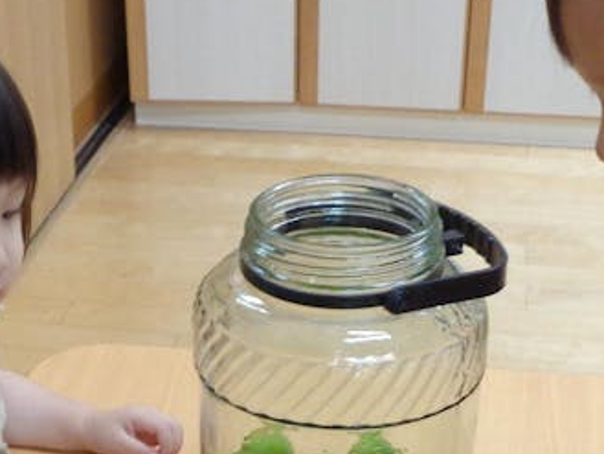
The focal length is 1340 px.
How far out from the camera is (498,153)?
10.1 ft

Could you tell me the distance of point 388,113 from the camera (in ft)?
10.2

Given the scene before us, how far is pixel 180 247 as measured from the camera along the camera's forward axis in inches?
104

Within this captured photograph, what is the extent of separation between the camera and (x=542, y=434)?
0.98 m

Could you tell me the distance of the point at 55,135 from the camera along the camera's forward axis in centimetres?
265

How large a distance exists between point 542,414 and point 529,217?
5.88 ft

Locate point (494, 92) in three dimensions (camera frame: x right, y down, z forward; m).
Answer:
(0.43, -0.30, 3.03)

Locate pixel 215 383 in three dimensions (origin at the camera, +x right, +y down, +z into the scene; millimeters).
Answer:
(-58, 105, 889)

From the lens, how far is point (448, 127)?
3110 mm

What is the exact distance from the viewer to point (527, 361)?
2.24 meters

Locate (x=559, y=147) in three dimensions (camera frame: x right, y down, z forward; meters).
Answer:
(0.59, -0.18, 3.10)

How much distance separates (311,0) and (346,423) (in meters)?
2.19

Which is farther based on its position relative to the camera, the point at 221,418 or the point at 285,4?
the point at 285,4

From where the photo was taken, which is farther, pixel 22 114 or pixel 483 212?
pixel 483 212

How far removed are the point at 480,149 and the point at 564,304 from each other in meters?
0.72

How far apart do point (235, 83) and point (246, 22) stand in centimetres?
15

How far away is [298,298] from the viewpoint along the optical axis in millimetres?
746

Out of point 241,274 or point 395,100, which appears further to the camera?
point 395,100

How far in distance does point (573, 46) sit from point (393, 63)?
2.35 m

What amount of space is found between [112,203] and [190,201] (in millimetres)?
162

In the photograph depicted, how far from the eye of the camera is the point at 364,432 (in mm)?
870
